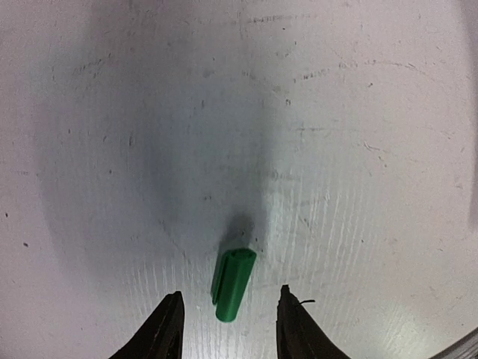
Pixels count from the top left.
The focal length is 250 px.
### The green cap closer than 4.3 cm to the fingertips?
yes

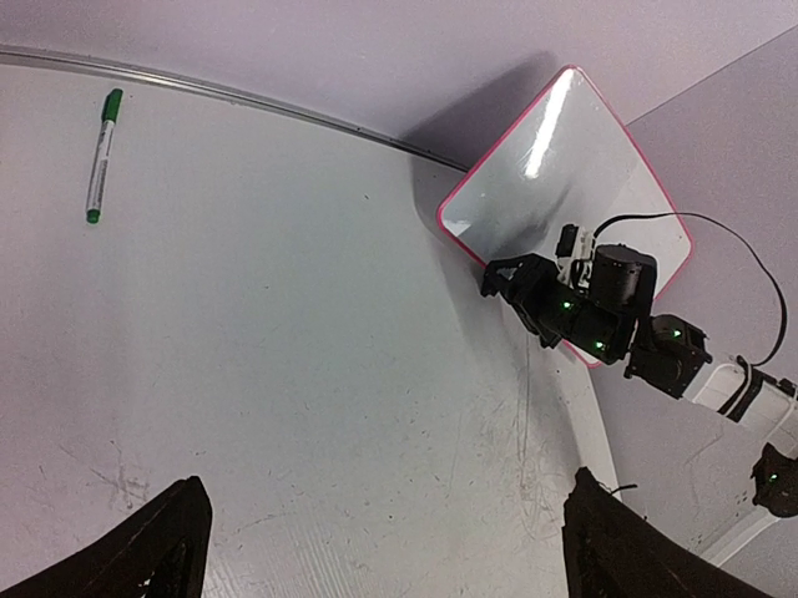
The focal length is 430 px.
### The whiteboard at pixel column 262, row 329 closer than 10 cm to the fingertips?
no

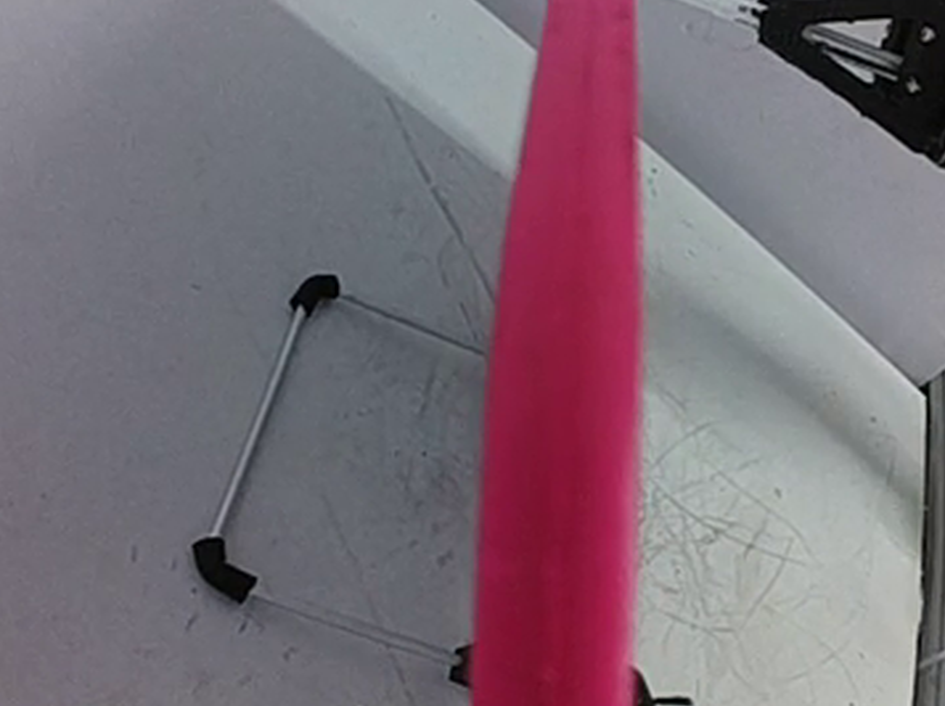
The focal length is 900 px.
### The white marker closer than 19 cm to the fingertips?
no

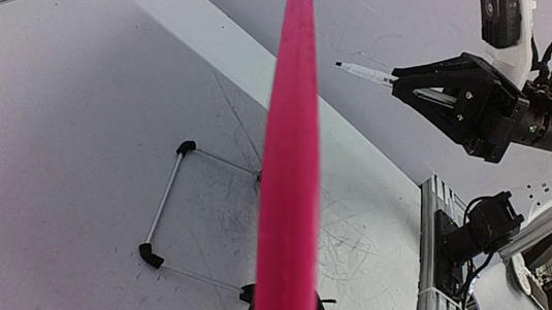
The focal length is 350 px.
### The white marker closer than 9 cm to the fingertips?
no

